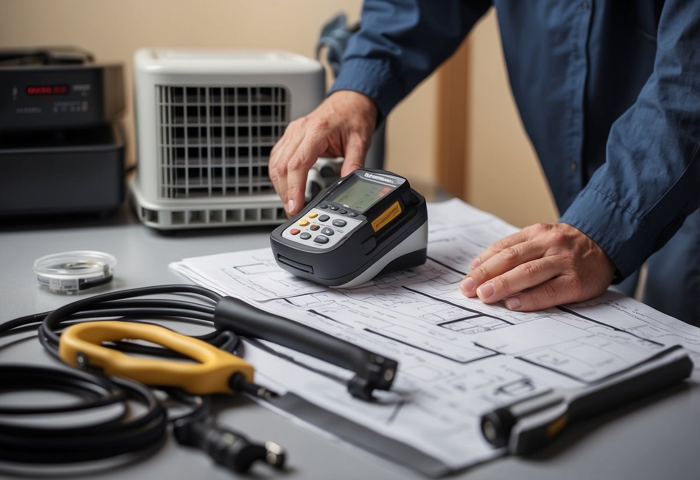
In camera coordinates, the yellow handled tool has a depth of 0.88 metres.
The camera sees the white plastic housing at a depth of 1.33 metres.
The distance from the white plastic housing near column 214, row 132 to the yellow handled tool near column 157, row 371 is 0.52 metres.
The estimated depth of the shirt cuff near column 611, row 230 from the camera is 1.11 metres.
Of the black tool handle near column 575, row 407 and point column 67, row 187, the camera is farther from point column 67, row 187.
